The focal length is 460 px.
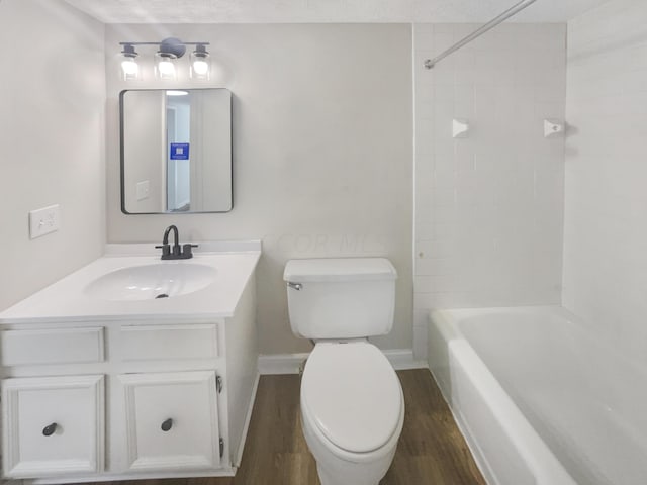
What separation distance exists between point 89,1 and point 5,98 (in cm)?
70

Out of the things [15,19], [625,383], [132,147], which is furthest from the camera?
[132,147]

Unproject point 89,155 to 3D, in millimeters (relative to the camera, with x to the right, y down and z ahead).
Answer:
(-1148, -429, 2266)

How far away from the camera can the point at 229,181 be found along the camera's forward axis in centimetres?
247

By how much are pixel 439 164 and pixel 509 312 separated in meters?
0.92

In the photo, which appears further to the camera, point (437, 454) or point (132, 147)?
point (132, 147)

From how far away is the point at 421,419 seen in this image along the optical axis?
224cm

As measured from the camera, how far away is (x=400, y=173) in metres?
2.54

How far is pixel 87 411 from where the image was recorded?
1.68 metres

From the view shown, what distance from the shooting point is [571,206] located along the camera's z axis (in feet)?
8.25

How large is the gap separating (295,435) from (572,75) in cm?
232

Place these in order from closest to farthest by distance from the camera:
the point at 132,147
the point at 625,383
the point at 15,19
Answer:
the point at 15,19, the point at 625,383, the point at 132,147

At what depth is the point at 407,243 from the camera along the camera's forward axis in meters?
2.59

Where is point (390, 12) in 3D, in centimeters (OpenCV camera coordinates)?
(33, -114, 228)

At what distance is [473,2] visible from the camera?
7.05ft

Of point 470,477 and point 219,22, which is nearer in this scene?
point 470,477

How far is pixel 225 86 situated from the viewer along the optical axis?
2.44m

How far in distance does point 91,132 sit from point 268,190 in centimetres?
91

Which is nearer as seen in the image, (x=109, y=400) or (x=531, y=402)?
(x=109, y=400)

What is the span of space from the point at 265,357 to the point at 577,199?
6.29 ft

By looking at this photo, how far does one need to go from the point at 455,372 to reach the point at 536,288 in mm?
852

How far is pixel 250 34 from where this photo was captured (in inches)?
95.2

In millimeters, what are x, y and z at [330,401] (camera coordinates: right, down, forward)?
(23, 562, 1630)
